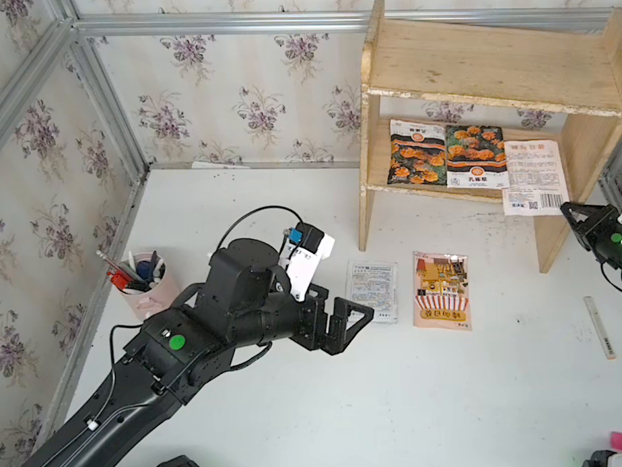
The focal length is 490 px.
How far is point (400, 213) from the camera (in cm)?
113.4
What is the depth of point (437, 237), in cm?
110.0
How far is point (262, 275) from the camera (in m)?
0.516
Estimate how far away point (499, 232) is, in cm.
110.1
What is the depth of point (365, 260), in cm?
104.7
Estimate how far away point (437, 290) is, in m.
1.002
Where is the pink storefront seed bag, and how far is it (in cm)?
(440, 282), 101.1 cm
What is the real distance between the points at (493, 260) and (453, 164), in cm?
25.6
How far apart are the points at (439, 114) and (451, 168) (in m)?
0.290
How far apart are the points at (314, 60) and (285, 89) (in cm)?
9.8
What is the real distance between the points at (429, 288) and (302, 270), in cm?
46.5
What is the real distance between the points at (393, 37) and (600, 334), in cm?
67.3
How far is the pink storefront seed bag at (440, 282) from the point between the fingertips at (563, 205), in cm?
29.0
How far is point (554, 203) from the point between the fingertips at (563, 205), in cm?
1.7
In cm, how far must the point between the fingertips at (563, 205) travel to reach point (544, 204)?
3.2
